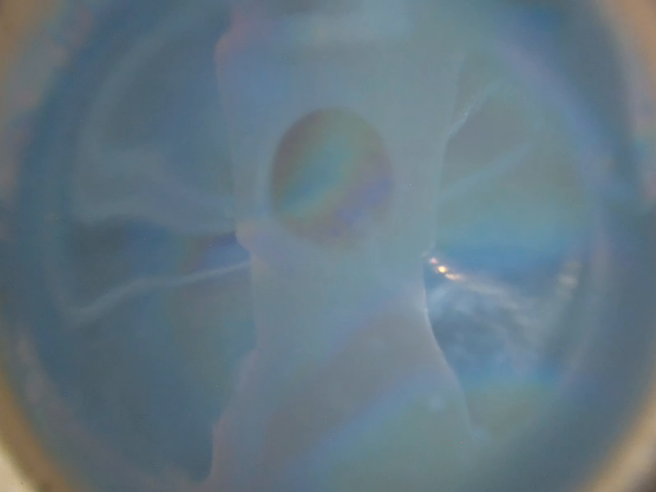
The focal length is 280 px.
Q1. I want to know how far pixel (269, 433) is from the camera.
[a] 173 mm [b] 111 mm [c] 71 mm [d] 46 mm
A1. c

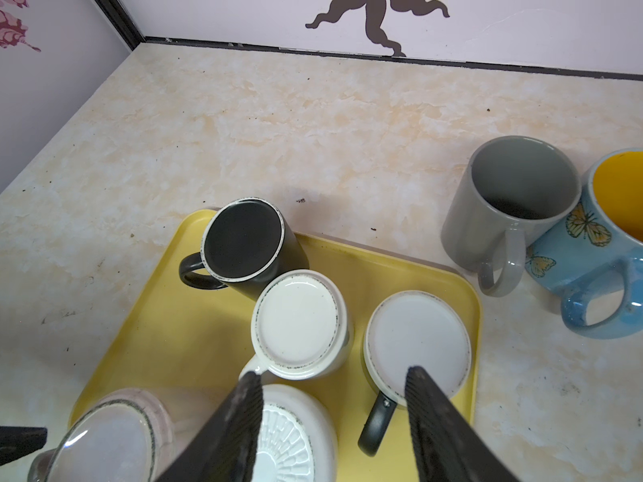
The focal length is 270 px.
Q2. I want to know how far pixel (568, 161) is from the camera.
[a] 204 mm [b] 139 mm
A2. a

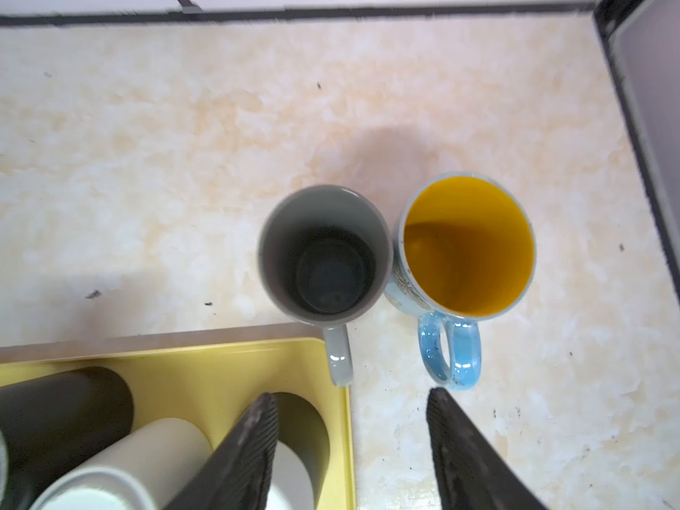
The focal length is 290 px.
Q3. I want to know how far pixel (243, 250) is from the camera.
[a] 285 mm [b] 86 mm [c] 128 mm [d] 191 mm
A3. a

